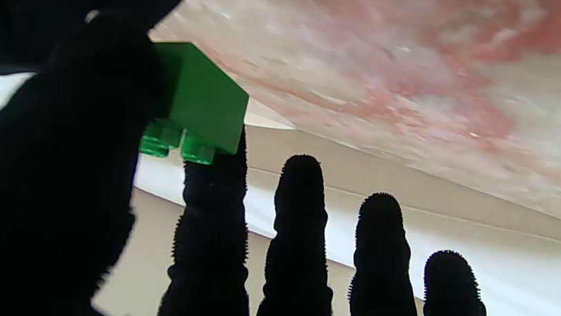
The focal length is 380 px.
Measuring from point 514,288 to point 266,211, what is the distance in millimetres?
259

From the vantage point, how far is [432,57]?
0.19 metres

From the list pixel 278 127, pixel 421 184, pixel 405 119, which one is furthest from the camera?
pixel 278 127

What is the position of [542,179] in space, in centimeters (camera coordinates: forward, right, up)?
(28.1, 19.4, -1.6)

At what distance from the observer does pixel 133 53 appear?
0.08m

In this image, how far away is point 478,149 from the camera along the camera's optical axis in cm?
27.9

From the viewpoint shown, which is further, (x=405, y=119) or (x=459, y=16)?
(x=405, y=119)

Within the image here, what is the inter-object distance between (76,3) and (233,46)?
15.5 centimetres

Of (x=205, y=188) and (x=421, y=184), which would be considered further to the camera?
(x=421, y=184)

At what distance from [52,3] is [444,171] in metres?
0.35

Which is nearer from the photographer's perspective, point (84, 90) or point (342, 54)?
point (84, 90)

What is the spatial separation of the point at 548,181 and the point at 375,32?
19.1 centimetres

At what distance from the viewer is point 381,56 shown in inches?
8.36

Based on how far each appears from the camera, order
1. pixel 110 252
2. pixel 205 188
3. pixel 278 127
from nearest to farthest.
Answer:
pixel 110 252 → pixel 205 188 → pixel 278 127

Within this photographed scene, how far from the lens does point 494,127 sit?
0.23 m

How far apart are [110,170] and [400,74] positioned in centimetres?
19.4

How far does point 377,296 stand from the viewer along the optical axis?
13.2 cm

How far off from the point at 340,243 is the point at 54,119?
0.37 meters

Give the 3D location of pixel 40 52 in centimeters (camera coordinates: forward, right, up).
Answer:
(14.9, -9.6, 4.2)

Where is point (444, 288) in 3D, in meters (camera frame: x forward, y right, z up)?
(0.136, 0.059, -0.047)

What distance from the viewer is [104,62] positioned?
7.4cm

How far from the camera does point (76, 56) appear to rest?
0.239 feet

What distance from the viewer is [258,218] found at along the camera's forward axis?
453 millimetres
